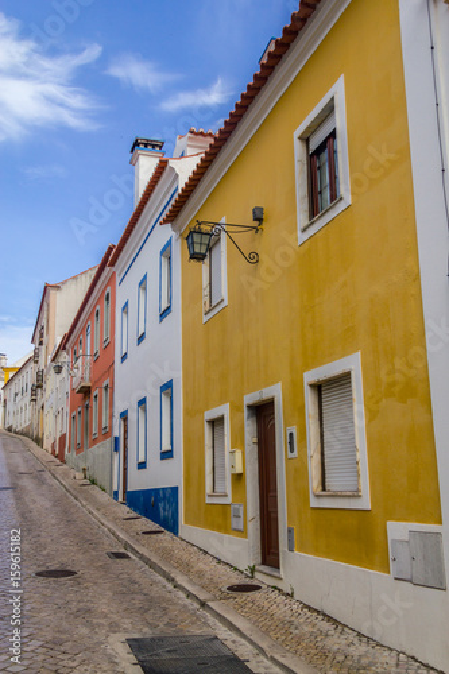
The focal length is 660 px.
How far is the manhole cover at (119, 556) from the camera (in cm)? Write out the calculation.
Endpoints: (107, 555), (129, 556)
Real size ~ 36.4 cm
Size in the image = sqrt((129 - 107)**2 + (556 - 555)**2) = 22 px
Depth = focal length * real size / size in the image = 660 * 36.4 / 22 = 1092.0 cm
